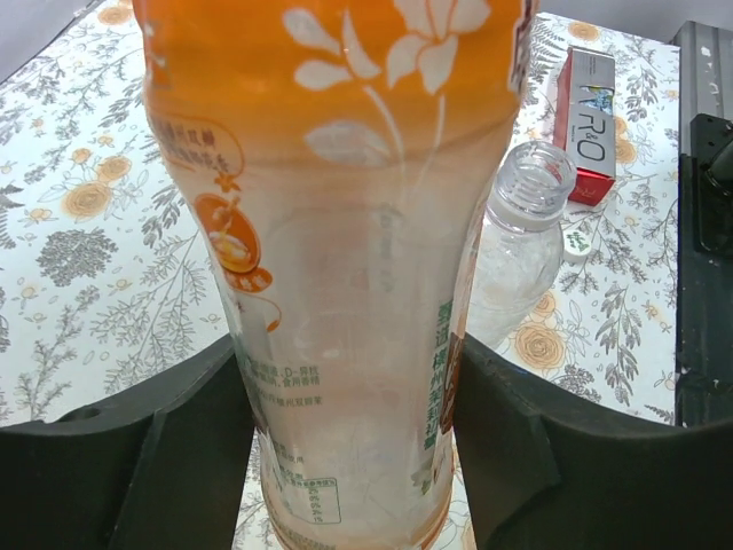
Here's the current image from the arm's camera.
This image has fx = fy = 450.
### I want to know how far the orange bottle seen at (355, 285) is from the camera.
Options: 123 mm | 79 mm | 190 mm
79 mm

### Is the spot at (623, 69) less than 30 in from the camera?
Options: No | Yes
Yes

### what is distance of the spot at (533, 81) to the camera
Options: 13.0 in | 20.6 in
20.6 in

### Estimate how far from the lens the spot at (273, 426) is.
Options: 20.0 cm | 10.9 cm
10.9 cm

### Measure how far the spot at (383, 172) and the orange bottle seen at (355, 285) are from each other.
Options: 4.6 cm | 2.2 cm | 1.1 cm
2.2 cm

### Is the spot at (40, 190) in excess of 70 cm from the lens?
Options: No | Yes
No

